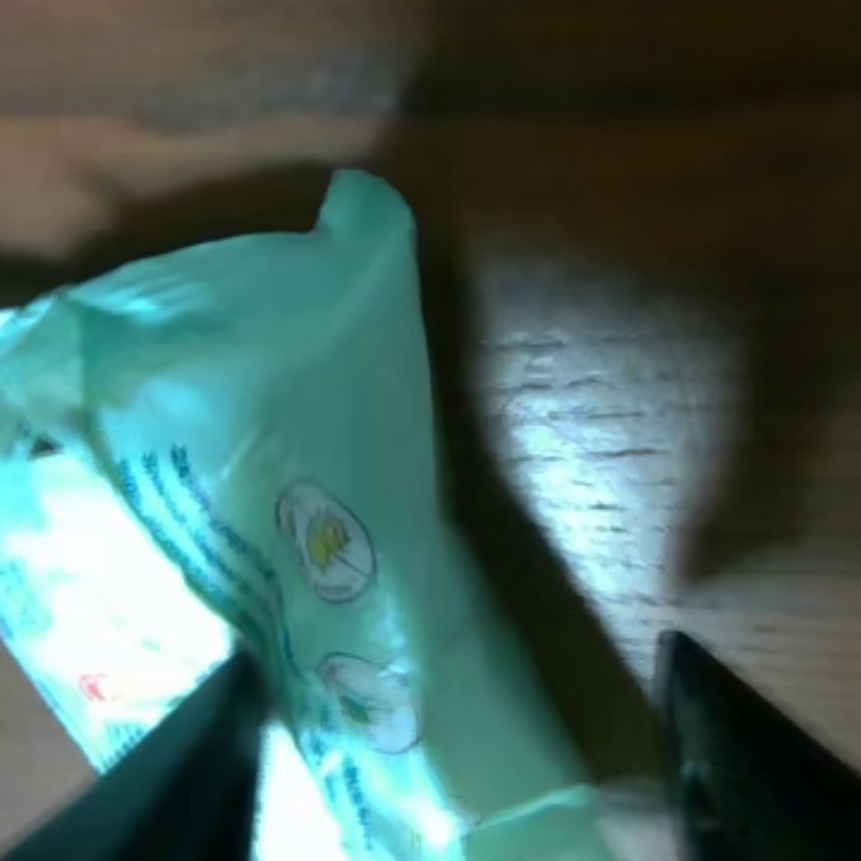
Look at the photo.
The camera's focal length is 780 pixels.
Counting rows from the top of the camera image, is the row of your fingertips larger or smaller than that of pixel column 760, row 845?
smaller

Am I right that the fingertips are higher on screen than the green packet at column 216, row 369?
no

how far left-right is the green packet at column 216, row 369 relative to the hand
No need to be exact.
left: 2 cm

